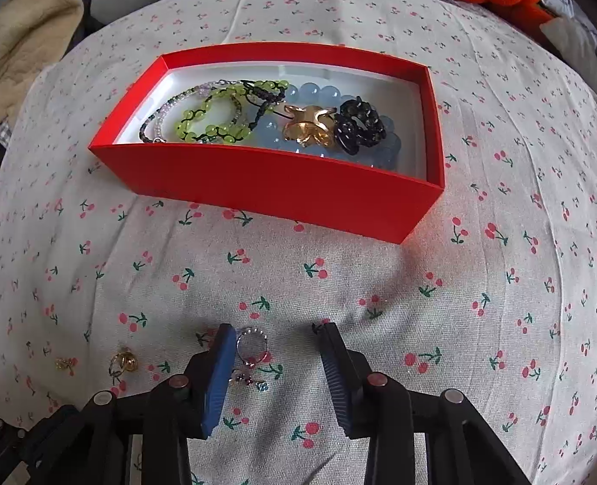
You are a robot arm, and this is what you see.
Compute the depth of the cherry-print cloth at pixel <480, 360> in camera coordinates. 0.101 metres
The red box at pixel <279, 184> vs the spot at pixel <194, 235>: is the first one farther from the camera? No
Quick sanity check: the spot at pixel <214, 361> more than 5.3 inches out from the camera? No
